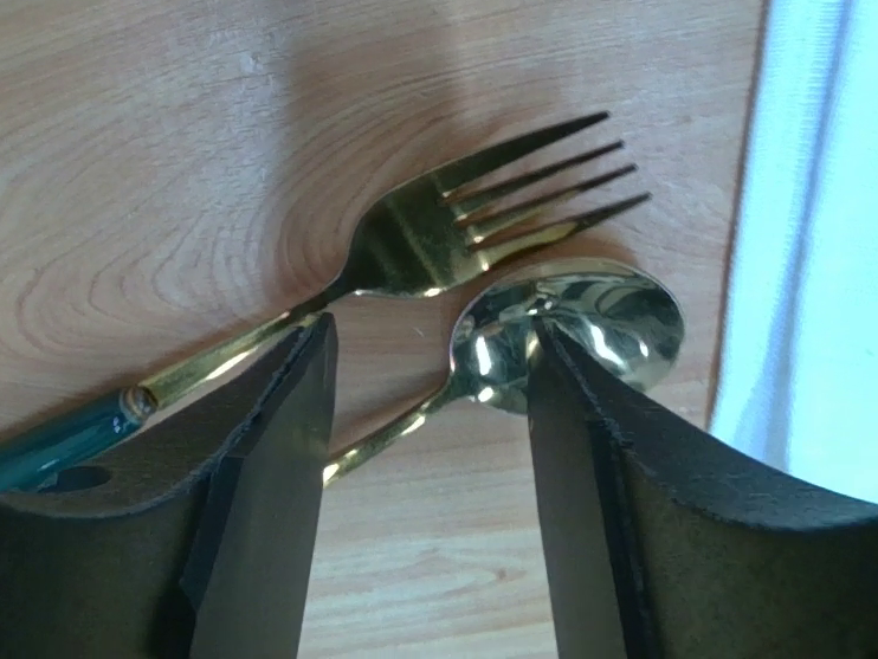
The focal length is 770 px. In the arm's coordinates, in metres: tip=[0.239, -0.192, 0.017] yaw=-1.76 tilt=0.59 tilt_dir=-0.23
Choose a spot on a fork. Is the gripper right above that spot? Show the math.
Fork: pixel (437, 234)
Going straight down, the gripper lands at: (430, 316)
Error right in the image ≈ 0.002 m
Error up in the image ≈ 0.019 m
Image right, in the arm's axes = (cos(yaw), sin(yaw)) = (cos(-1.76), sin(-1.76)) = (-0.188, -0.982)
Image up, in the arm's axes = (-sin(yaw), cos(yaw)) = (0.982, -0.188)
Move = error right · image right + error up · image up = 0.002 · (-0.188, -0.982) + 0.019 · (0.982, -0.188) = (0.018, -0.006) m
New position = tip + move = (0.239, -0.192) + (0.018, -0.006) = (0.257, -0.198) m
Distance to move = √(0.018² + (-0.006)²) = 0.019 m
Lined up (within 0.02 m)? 0.019 < 0.02, so yes
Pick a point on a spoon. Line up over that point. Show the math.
Spoon: pixel (589, 296)
Going straight down, the gripper lands at: (430, 316)
Error right in the image ≈ 0.032 m
Error up in the image ≈ 0.007 m
Image right, in the arm's axes = (cos(yaw), sin(yaw)) = (cos(-1.76), sin(-1.76)) = (-0.188, -0.982)
Image up, in the arm's axes = (-sin(yaw), cos(yaw)) = (0.982, -0.188)
Move = error right · image right + error up · image up = 0.032 · (-0.188, -0.982) + 0.007 · (0.982, -0.188) = (0.001, -0.033) m
New position = tip + move = (0.239, -0.192) + (0.001, -0.033) = (0.240, -0.225) m
Distance to move = √(0.001² + (-0.033)²) = 0.033 m
Lined up before the move (within 0.02 m)? 0.033 ≥ 0.02, so no
